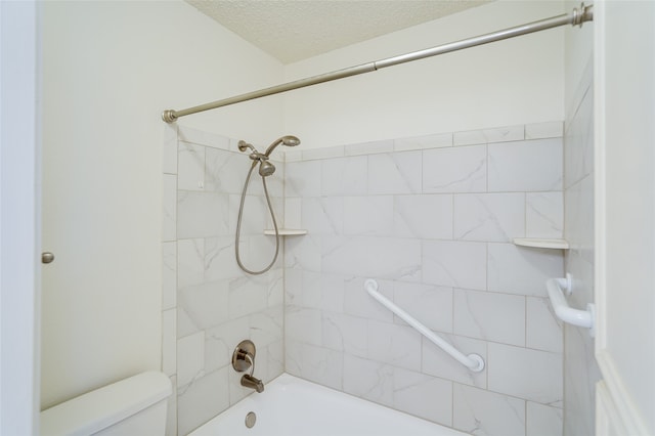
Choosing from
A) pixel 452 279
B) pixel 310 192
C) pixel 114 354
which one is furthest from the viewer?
pixel 310 192

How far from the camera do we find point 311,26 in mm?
1548

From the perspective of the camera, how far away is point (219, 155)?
1.48 metres

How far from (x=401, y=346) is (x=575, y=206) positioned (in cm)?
98

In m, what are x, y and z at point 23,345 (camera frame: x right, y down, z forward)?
(-0.46, 0.19, 0.46)

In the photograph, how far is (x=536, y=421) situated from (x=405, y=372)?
54cm

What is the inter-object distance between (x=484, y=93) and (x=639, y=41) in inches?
47.0

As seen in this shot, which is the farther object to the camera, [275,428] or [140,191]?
[275,428]

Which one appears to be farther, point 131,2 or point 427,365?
point 427,365

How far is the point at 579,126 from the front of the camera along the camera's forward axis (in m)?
0.86

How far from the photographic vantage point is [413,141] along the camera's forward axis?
1.50 metres

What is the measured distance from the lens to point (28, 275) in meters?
0.46

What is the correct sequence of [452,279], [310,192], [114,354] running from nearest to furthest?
[114,354] → [452,279] → [310,192]

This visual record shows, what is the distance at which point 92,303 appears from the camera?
104cm

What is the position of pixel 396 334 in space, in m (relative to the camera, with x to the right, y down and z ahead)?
(0.35, 0.59, 1.53)

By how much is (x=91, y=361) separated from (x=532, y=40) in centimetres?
209

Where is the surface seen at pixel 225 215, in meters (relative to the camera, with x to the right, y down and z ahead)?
(-0.51, -0.01, 1.51)

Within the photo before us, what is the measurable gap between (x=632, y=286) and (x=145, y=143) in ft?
4.63

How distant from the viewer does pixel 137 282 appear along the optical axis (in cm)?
117

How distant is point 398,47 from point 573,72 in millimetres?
853

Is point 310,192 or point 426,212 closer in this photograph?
point 426,212

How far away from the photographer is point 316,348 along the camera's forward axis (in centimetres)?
177

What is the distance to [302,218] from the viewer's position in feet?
5.99
